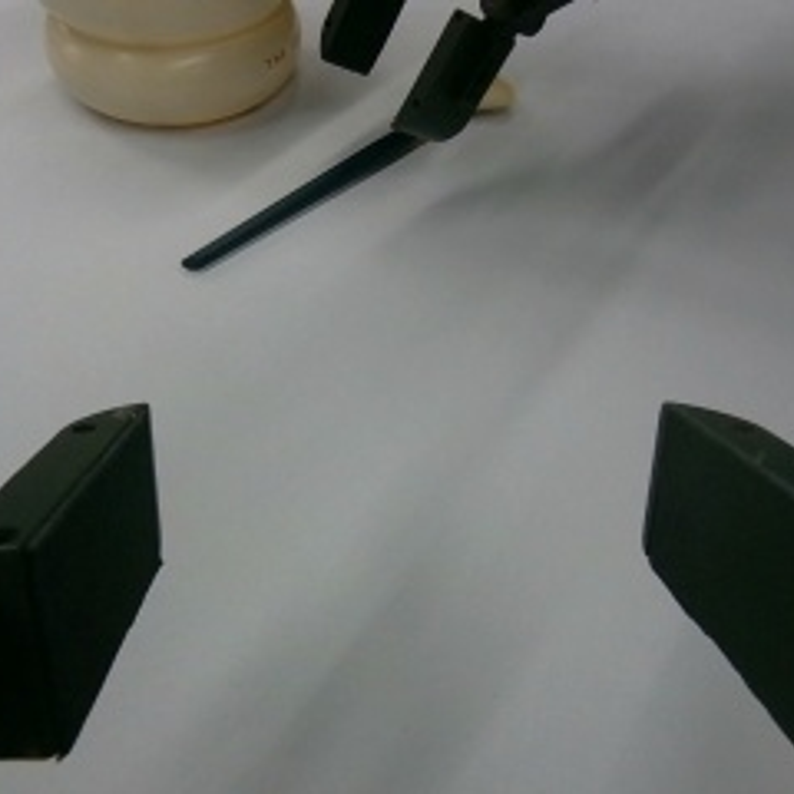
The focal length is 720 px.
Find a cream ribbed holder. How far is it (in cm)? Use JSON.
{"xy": [170, 61], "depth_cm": 25.5}
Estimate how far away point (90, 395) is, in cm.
20.1
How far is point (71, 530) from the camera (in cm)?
7.2
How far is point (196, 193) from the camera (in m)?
0.259
